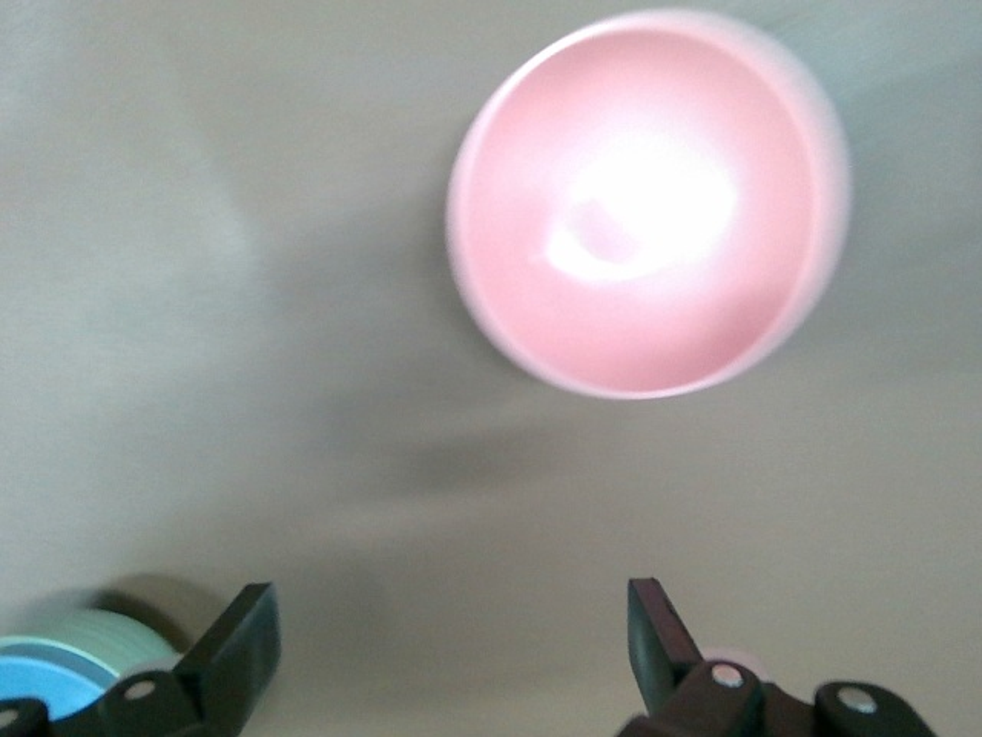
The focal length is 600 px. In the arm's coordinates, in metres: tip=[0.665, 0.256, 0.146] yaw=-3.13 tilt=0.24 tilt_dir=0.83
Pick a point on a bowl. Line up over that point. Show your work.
Bowl: at (649, 192)
Where the gripper would land: (519, 402)
Error right in the picture ~ 0.059 m
Error up in the picture ~ 0.103 m
Picture right, in the arm's axes = (cos(yaw), sin(yaw)) = (cos(-3.13), sin(-3.13)) = (-1.000, -0.012)
Picture up, in the arm's axes = (-sin(yaw), cos(yaw)) = (0.012, -1.000)
Move = error right * picture right + error up * picture up = 0.059 * (-1.000, -0.012) + 0.103 * (0.012, -1.000) = (-0.058, -0.104) m
Target = tip + move = (0.665, 0.256) + (-0.058, -0.104) = (0.607, 0.152) m
Length of the move = sqrt((-0.058)**2 + (-0.104)**2) = 0.119 m
Lined up before moving (within 0.02 m)? 0.119 >= 0.02, so no
